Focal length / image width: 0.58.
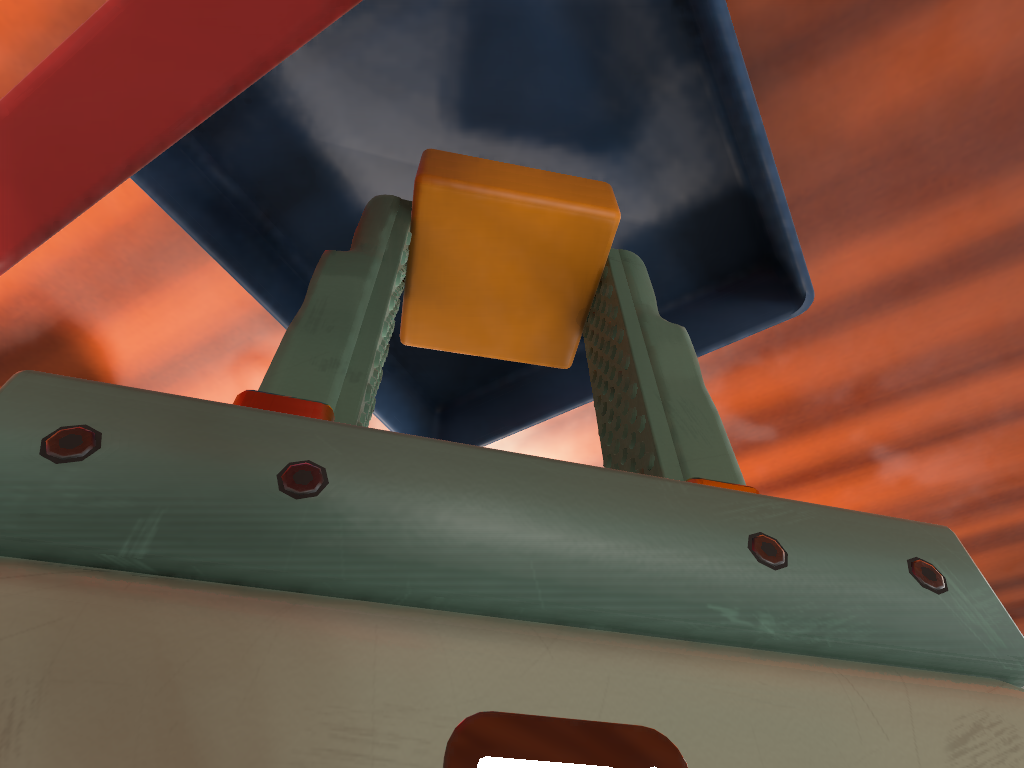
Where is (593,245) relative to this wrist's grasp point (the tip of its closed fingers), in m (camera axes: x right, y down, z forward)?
(0.020, 0.000, -0.015)

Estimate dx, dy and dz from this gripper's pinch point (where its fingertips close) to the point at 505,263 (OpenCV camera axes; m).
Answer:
(0.001, 0.003, -0.012)

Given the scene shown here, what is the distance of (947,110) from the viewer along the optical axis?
0.562ft

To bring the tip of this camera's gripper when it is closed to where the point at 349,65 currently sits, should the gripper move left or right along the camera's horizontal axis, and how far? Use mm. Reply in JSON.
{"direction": "left", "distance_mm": 37}

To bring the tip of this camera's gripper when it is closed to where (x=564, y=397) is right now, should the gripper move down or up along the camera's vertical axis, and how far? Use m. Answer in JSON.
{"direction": "down", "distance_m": 0.035}

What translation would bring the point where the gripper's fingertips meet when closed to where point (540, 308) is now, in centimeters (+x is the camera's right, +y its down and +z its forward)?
(0.9, 1.3, -0.4)

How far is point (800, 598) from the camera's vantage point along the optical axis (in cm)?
6.4

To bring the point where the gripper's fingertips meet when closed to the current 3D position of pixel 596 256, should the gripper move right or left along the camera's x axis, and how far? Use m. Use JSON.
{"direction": "right", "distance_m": 0.021}

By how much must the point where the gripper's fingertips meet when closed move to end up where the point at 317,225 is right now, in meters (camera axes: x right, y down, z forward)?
(-0.054, -0.015, 0.025)

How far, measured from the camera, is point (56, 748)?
38mm

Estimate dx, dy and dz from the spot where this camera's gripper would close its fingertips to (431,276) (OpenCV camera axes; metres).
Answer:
(-0.016, 0.006, -0.010)

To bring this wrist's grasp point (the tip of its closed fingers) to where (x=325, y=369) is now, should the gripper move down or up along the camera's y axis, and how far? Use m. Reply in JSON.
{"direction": "down", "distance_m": 0.029}

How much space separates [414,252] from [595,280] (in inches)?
1.65

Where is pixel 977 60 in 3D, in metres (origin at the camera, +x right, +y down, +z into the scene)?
(0.125, -0.087, 0.163)

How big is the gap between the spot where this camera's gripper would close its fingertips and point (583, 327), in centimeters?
2.6

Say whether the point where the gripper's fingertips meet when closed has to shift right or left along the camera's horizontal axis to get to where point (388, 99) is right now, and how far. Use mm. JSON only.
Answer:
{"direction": "left", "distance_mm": 29}

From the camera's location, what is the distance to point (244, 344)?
0.22 meters

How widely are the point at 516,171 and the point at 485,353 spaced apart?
45mm

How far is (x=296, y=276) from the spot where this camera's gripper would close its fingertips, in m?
0.07

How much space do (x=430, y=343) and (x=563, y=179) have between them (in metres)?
0.05
